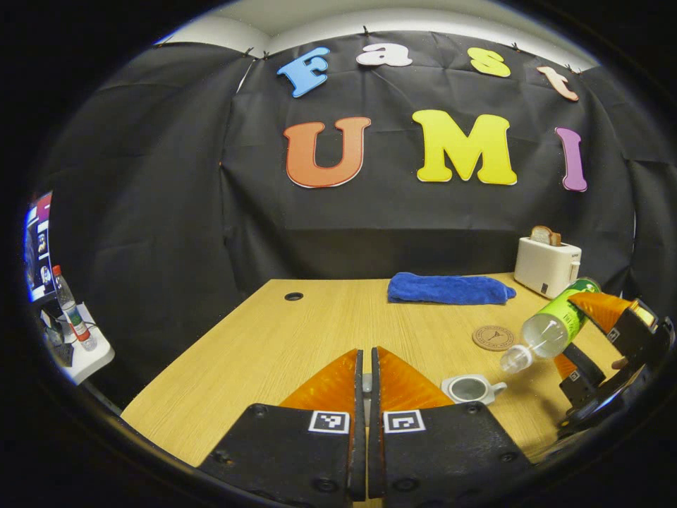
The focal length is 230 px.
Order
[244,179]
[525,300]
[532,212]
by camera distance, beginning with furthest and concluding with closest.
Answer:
[244,179]
[532,212]
[525,300]

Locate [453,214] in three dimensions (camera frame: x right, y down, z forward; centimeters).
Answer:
(35.0, -13.9, 61.6)

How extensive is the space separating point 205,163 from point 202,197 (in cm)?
14.7

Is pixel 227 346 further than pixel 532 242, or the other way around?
pixel 532 242

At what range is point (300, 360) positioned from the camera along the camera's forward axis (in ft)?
1.111

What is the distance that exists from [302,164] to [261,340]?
24.50 inches

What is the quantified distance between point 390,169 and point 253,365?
0.681m

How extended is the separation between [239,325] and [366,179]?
587 millimetres

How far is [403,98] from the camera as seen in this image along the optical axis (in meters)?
0.581

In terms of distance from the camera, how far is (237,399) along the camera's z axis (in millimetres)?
230

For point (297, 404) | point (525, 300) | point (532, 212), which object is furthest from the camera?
point (532, 212)

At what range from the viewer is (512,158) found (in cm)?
51.4

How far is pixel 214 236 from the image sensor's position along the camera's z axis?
73.0 cm

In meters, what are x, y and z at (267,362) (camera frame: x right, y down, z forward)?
(-0.125, 0.205, 0.329)

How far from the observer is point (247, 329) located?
1.425ft

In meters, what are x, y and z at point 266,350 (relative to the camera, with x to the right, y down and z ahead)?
(-0.136, 0.197, 0.364)

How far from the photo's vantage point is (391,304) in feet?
1.760

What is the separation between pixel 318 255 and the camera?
2.447 feet

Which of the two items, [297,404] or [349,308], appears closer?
[297,404]

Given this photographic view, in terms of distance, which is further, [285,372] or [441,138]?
[441,138]

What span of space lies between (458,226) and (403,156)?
1.002 ft

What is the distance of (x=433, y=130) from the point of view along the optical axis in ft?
1.903

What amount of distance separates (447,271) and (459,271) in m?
0.043
